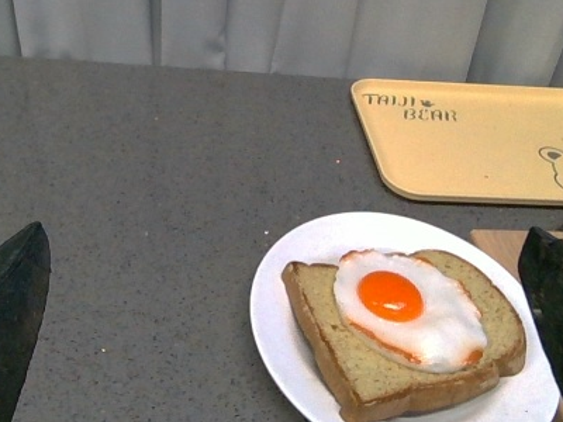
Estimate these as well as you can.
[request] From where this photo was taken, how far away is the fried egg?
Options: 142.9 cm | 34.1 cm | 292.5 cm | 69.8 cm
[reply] 34.1 cm
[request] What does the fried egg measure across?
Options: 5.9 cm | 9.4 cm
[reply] 9.4 cm
